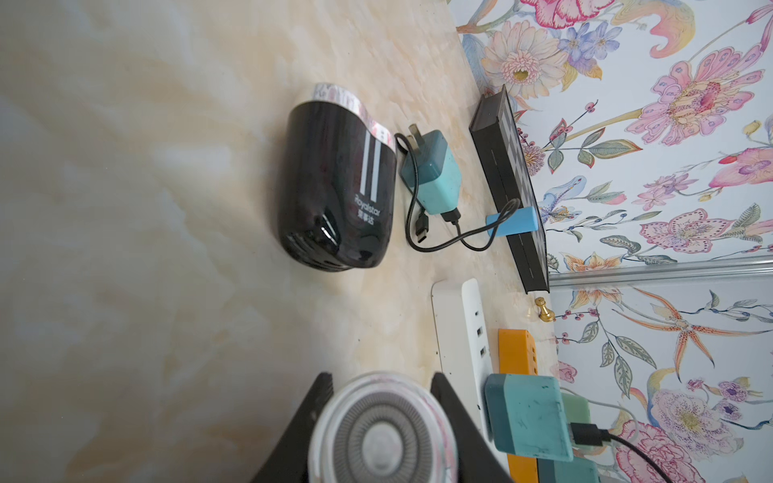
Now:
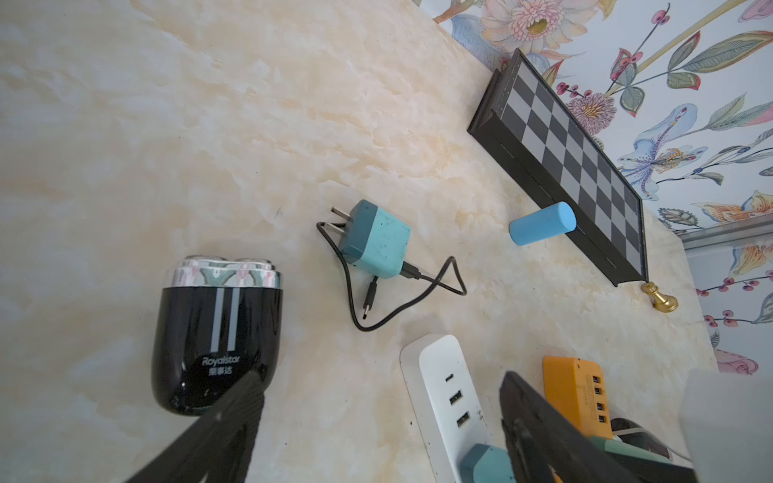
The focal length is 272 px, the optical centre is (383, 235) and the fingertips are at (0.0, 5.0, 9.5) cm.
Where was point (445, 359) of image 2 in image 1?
[474, 297]
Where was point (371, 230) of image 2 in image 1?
[445, 159]
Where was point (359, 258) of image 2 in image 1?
[433, 179]
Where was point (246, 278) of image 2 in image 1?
[382, 136]
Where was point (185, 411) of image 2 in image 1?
[328, 245]
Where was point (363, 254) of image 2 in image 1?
[439, 176]
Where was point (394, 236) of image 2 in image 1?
[455, 174]
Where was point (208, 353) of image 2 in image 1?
[358, 192]
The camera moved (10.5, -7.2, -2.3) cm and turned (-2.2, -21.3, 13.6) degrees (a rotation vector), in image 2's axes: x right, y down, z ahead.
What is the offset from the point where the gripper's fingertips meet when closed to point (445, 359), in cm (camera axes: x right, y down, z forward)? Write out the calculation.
Same point in image 1: (474, 297)
Lens distortion: small
Without the rotation = (474, 297) rotated by (2.2, 21.3, -13.6) degrees = (623, 257)
Parallax in x = 623 - 445 = 178 px
Pixels from centre = 623 - 383 = 240 px
Depth = (focal length * move right - pixels from centre * move ahead) / parallax = (272 * 10.5 - 240 * (-2.3)) / 178 = (2856 - (-552)) / 178 = 3408 / 178 = 19.1 cm
Right of the camera ~ 4.4 cm
Down from the camera ~ 8.2 cm
Offset = (right, down, depth) - fingertips = (4.4, 8.2, 19.1) - (0.0, 5.0, 9.5) = (4.4, 3.2, 9.6) cm
Between the fingers? no
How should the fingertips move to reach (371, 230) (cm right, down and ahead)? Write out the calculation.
Same point in image 1: (445, 159)
Lens distortion: small
Without the rotation = (445, 159) rotated by (2.2, 21.3, -13.6) degrees = (541, 106)
Parallax in x = 541 - 371 = 170 px
Pixels from centre = 541 - 383 = 158 px
Depth = (focal length * move right - pixels from centre * move ahead) / parallax = (272 * 10.5 - 158 * (-2.3)) / 170 = (2856 - (-363.4)) / 170 = 3219.4 / 170 = 18.9 cm
Right of the camera = (x - centre x) * depth / focal length = (371 - 383) * 18.9 / 272 = -0.8 cm
Down from the camera = (y - centre y) * depth / focal length = (230 - 235) * 18.9 / 272 = -0.3 cm
Offset = (right, down, depth) - fingertips = (-0.8, -0.3, 18.9) - (0.0, 5.0, 9.5) = (-0.8, -5.3, 9.4) cm
Between the fingers? no
